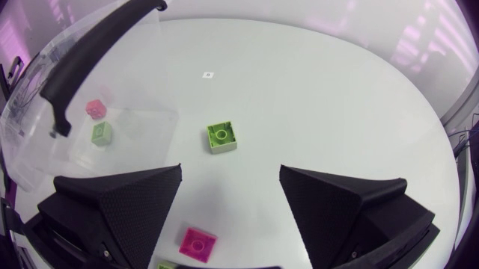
| depth reading for the pink brick at (198, 241) | 6 in |
